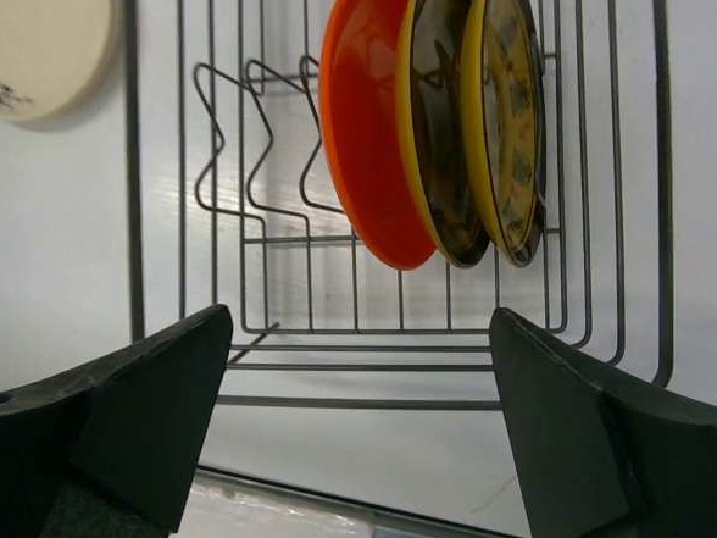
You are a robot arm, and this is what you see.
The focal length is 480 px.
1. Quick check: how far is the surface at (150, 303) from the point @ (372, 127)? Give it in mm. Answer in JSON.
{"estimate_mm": 230}
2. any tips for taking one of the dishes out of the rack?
Grip the rim gently, lift straight up
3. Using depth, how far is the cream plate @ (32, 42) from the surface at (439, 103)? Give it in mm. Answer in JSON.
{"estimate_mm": 340}
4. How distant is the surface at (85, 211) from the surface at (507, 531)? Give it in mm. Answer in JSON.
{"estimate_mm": 380}
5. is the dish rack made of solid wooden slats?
No, it's made of metal wire
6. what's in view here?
A wire dish rack holding an orange dish and yellow-rimmed plates, a round cream item at the top left, and two dark gripper fingers.
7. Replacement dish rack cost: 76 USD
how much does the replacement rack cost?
76 USD
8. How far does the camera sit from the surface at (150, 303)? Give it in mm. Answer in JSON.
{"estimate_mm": 360}
